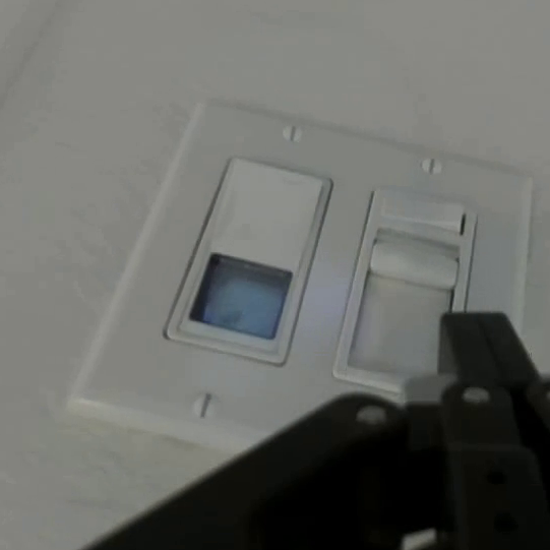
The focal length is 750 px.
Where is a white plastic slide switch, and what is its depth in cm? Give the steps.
Pixel: (247, 271)
Edge pixels: (197, 245), (306, 274)
Apparent span = √((306 - 197)² + (274 - 245)²) = 113 px
Actual span ≈ 3.3 cm
Distance = focal length · actual span / apparent span = 750 · 3.3 / 113 = 21.9 cm
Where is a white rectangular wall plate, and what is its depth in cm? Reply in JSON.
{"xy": [328, 233], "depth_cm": 22.4}
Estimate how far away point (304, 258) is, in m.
0.218
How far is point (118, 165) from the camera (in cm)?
23.5
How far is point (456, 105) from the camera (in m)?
0.268
